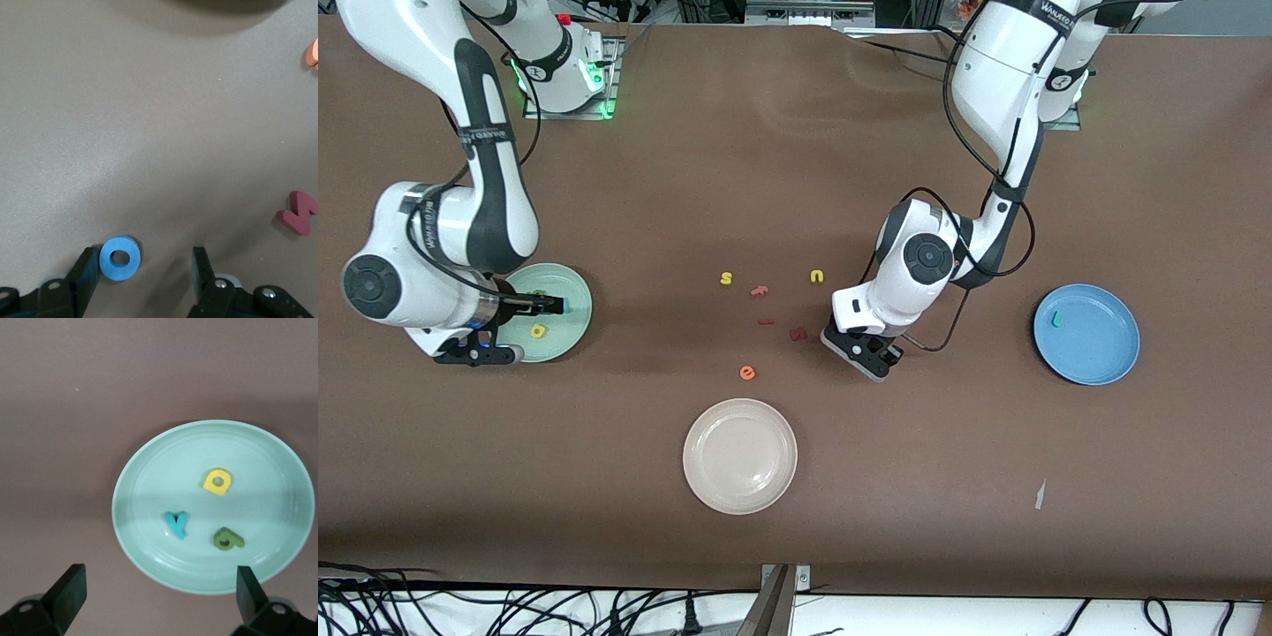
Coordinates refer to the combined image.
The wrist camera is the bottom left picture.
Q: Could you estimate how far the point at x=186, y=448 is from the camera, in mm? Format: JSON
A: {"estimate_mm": 242}
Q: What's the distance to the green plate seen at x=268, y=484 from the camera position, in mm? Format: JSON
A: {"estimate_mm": 250}
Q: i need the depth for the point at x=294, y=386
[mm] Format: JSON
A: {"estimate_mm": 218}
